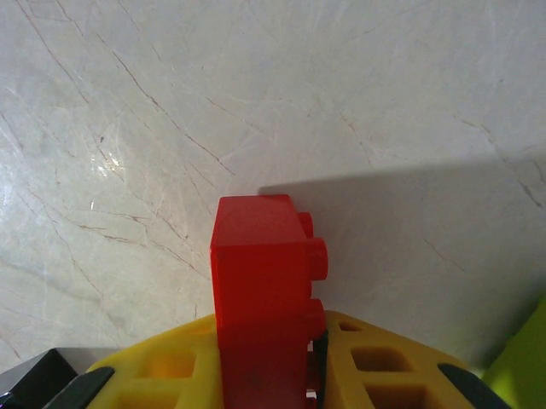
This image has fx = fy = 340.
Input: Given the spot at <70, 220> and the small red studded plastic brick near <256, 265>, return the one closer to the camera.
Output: small red studded plastic brick near <256, 265>
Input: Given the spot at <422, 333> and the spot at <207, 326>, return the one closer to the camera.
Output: spot at <207, 326>
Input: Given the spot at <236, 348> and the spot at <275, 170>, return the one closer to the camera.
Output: spot at <236, 348>
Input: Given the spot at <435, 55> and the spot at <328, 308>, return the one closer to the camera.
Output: spot at <435, 55>
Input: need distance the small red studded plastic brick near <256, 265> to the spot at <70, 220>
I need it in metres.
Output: 0.072
